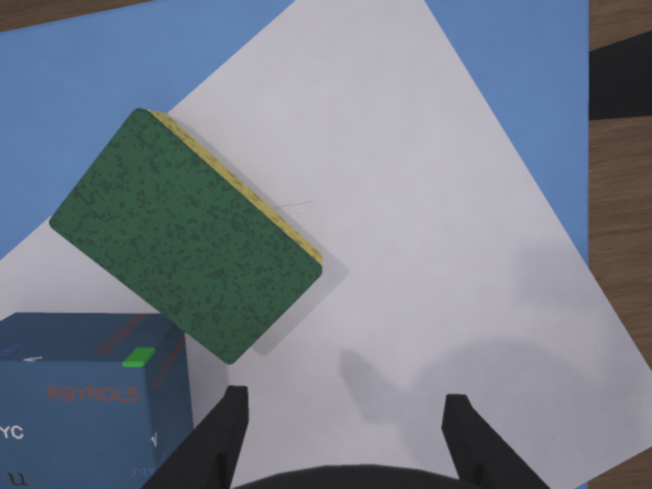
Say how far the spot at column 420, row 254 is from the box located at column 90, row 398.
A. 0.240 metres B. 0.156 metres
Answer: B.
Say how far the spot at column 345, row 17 is from the sponge located at column 186, row 235.
A. 0.226 metres B. 0.112 metres
Answer: B.
Say how far the spot at column 293, row 467 is from the spot at column 25, row 82.
A. 0.149 metres B. 0.367 metres C. 0.234 metres D. 0.095 metres
Answer: C.
